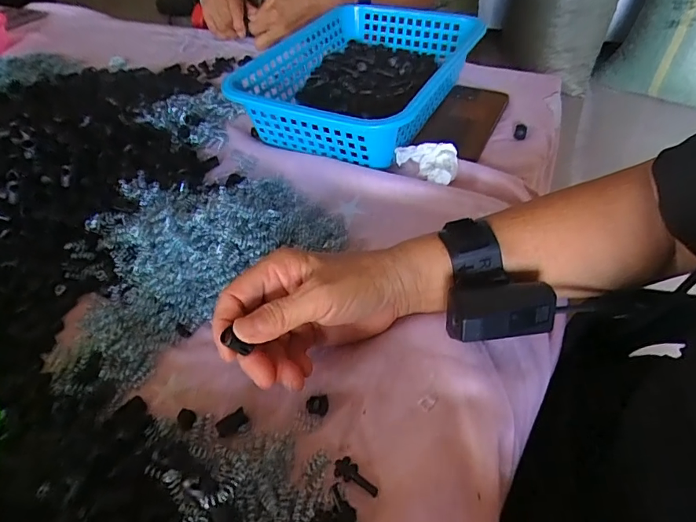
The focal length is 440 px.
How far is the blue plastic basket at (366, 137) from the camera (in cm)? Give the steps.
Edge pixels: (221, 84), (456, 82)
True size ≈ 28.7 cm
Size in the image = √((456 − 221)² + (84 − 82)²) = 235 px
Depth = focal length × true size ÷ size in the image = 440 × 28.7 ÷ 235 = 53.7 cm
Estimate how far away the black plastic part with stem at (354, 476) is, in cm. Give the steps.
Edge pixels: (334, 465), (378, 488)
True size ≈ 3.0 cm
Size in the image = √((378 − 334)² + (488 − 465)²) = 50 px
Depth = focal length × true size ÷ size in the image = 440 × 3.0 ÷ 50 = 26.4 cm
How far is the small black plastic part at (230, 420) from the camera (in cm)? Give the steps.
Edge pixels: (217, 433), (247, 415)
True size ≈ 2.2 cm
Size in the image = √((247 − 217)² + (433 − 415)²) = 35 px
Depth = focal length × true size ÷ size in the image = 440 × 2.2 ÷ 35 = 27.7 cm
